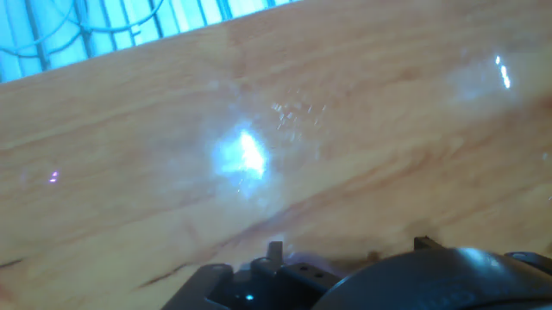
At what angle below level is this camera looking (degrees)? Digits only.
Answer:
82
